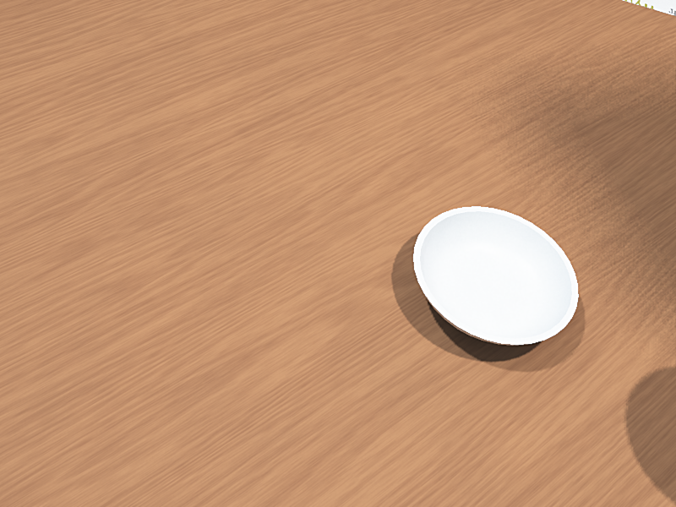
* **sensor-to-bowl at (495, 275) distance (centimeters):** 40.2
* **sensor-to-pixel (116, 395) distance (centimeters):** 33.2
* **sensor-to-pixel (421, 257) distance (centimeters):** 38.4
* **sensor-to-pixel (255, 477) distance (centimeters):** 32.2
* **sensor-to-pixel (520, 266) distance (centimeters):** 40.7
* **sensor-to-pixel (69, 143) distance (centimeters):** 40.9
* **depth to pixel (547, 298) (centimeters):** 39.4
